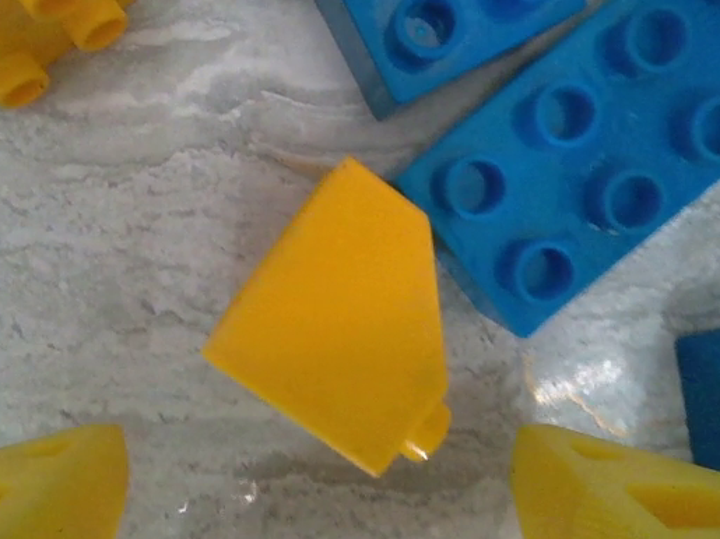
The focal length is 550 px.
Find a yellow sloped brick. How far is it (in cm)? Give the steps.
Location: (332, 312)
Endpoints: (300, 423), (432, 237)
Size in the image = √((432 - 300)² + (423 - 237)²) = 228 px
Actual size ≈ 2.9 cm
Distance = focal length × actual size / size in the image = 550 × 2.9 / 228 = 7.0 cm
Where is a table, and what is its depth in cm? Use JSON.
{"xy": [24, 235], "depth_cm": 9.8}
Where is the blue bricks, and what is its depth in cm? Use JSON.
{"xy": [611, 151], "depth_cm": 7.9}
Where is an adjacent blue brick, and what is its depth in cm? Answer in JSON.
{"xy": [597, 179], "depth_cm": 7.9}
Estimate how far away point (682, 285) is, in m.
0.10
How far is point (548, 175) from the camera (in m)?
0.08
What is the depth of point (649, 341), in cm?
10.3
